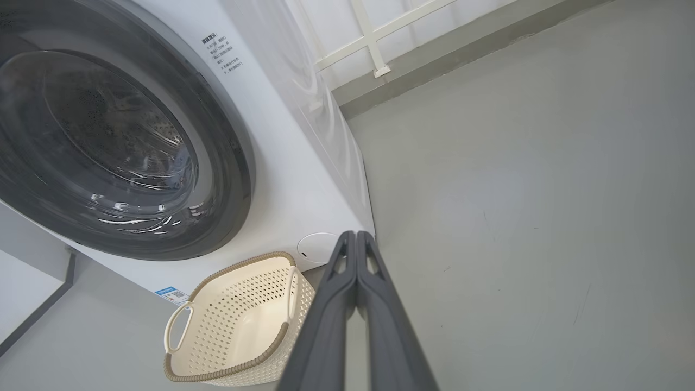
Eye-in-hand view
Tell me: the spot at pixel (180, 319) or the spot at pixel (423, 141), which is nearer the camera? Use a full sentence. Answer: In the comparison between the spot at pixel (180, 319) and the spot at pixel (423, 141), the closer to the camera is the spot at pixel (180, 319).
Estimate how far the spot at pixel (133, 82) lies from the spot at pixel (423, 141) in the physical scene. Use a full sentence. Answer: Measured point to point, the spot at pixel (423, 141) and the spot at pixel (133, 82) are 67.2 centimeters apart.
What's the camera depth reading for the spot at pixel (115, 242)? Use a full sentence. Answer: The photo places the spot at pixel (115, 242) at a depth of 48.4 centimeters.
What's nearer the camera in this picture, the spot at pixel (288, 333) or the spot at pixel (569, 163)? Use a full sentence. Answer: Looking at the spot at pixel (288, 333) and the spot at pixel (569, 163), what sits nearer the lens is the spot at pixel (288, 333).
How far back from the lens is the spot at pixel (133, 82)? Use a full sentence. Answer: Looking through the camera, the spot at pixel (133, 82) is about 31.1 centimeters away.
